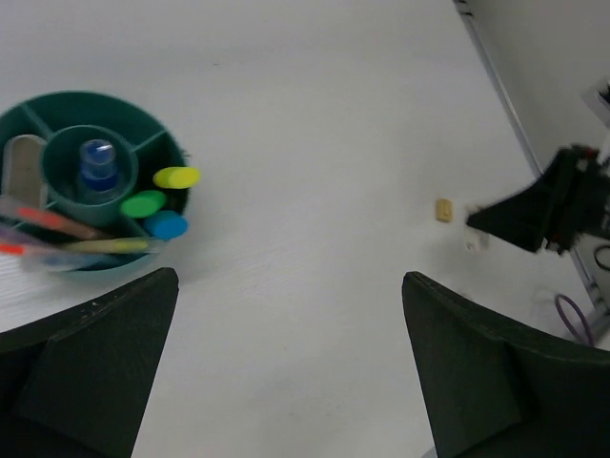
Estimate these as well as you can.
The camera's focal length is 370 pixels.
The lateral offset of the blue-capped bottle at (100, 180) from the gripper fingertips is 0.131 m to the left.
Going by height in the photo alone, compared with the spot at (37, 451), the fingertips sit higher.
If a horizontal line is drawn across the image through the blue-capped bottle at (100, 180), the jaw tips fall below it.
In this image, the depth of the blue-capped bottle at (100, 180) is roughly 0.251 m.
